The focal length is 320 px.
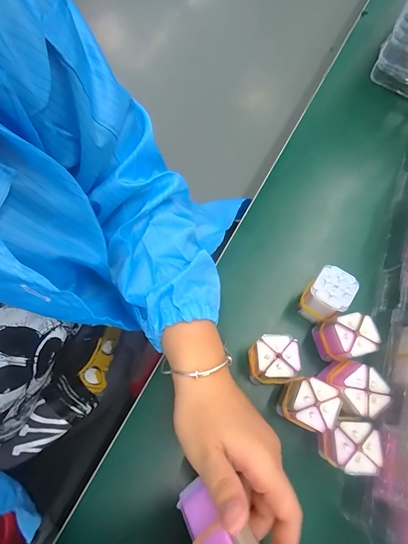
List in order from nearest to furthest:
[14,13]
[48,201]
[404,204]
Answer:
[14,13] < [48,201] < [404,204]

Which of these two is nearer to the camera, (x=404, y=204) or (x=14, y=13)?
(x=14, y=13)

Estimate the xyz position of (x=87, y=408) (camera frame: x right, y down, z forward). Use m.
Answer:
(-0.131, 0.153, 0.365)

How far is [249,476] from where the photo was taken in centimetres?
22.0

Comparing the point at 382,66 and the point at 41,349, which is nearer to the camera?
the point at 41,349

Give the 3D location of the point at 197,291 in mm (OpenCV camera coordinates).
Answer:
(-5, 16, 281)

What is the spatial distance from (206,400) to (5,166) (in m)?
0.202

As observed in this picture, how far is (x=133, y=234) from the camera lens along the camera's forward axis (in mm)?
292

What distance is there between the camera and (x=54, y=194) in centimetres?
20.6

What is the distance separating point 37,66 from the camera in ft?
0.539

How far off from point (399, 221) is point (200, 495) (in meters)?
0.337

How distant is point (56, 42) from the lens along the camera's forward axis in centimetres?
17.8

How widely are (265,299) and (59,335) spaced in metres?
0.201

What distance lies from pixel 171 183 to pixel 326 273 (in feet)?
0.537

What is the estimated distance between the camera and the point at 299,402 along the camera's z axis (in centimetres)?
24.6

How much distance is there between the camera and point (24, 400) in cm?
27.5

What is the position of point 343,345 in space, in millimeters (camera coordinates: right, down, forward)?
(114, 60, 262)

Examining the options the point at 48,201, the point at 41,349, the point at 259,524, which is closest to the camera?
the point at 48,201

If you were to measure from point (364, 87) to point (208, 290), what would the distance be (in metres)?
0.390

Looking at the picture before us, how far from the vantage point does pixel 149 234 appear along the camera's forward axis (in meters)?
0.286

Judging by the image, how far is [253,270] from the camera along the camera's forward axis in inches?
13.59

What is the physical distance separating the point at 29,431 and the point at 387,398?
33.4 centimetres

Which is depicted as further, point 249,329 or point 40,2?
point 249,329
